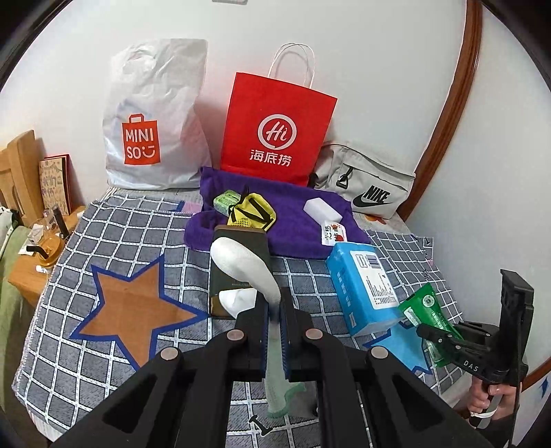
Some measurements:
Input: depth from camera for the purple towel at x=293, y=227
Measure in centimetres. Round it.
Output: approx. 44 cm
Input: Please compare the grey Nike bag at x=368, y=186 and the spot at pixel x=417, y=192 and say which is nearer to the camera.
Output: the grey Nike bag at x=368, y=186
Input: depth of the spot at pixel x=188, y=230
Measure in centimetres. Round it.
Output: approx. 32 cm
